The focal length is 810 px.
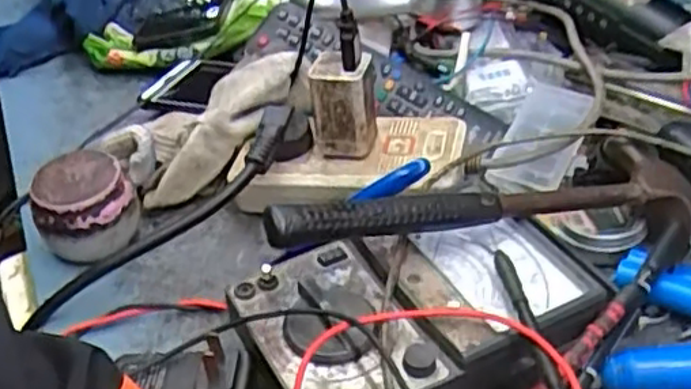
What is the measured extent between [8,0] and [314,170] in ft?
1.610

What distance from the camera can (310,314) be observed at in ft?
1.297

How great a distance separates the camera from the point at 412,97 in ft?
1.867

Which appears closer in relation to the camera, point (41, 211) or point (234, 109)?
point (41, 211)

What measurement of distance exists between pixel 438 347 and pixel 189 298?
0.164 meters

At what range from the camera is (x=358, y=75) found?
0.475 meters

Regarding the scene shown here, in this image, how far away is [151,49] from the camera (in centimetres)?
67.7

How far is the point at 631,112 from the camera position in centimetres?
57.7

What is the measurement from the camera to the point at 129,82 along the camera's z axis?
2.256 feet

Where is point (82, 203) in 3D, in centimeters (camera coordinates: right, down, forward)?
(-15.7, 0.5, 48.0)

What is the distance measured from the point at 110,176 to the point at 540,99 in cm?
29.2

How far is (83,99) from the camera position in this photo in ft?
2.221

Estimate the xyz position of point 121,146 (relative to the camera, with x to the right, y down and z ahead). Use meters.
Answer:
(-0.152, -0.033, 0.549)

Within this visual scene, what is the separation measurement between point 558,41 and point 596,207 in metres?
0.232

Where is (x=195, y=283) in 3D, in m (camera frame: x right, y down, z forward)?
(-0.092, 0.055, 0.493)

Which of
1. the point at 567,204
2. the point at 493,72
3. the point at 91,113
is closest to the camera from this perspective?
the point at 567,204

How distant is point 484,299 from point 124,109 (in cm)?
36.7

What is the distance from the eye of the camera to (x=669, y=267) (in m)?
0.442

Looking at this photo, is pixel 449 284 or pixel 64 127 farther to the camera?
pixel 64 127

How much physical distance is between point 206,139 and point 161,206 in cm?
5.4

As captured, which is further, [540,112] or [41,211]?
[540,112]

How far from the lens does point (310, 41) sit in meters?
0.588

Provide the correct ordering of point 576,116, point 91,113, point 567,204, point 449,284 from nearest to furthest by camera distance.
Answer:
point 449,284 < point 567,204 < point 576,116 < point 91,113
